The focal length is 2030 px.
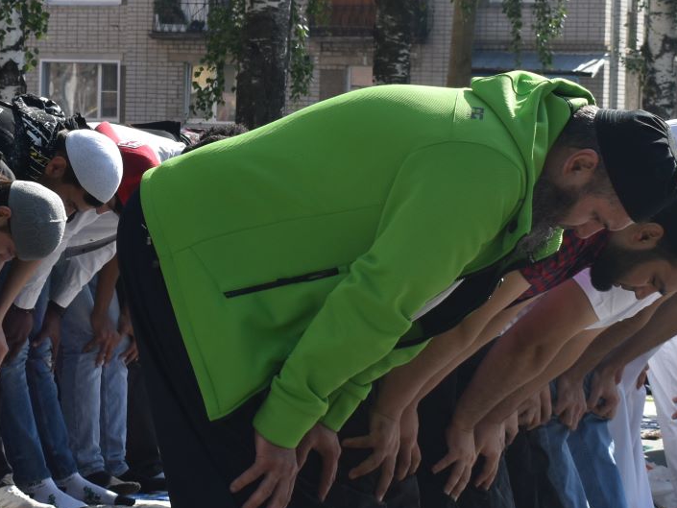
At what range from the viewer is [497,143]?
5.09m

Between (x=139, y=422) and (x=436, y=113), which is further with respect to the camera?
(x=139, y=422)

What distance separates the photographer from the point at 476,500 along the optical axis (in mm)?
6712

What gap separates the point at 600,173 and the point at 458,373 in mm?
1489

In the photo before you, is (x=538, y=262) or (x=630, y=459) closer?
(x=538, y=262)

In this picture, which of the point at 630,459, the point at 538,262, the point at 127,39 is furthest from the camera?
the point at 127,39

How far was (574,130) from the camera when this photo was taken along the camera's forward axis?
5.28 metres

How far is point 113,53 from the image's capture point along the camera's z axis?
51.7 metres

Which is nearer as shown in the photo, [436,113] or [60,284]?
[436,113]

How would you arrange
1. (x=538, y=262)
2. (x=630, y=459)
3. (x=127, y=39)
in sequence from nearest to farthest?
1. (x=538, y=262)
2. (x=630, y=459)
3. (x=127, y=39)

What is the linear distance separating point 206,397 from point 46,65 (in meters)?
47.8

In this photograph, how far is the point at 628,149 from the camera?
17.2 feet

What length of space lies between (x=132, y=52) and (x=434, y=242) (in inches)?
1863

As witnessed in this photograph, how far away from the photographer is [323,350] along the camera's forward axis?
5.05 m

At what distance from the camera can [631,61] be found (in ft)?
85.6

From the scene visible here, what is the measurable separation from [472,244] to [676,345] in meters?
4.32

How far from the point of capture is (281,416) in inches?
203

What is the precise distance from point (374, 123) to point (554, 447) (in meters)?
2.57

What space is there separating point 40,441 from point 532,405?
3005 millimetres

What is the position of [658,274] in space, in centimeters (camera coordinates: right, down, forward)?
(99, 6, 640)

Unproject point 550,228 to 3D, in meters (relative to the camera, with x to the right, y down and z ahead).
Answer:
(0.56, -0.07, 5.48)

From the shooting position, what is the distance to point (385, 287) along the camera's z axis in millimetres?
4969

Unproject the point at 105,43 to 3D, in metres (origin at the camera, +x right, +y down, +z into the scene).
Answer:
(-5.99, -5.41, 51.83)
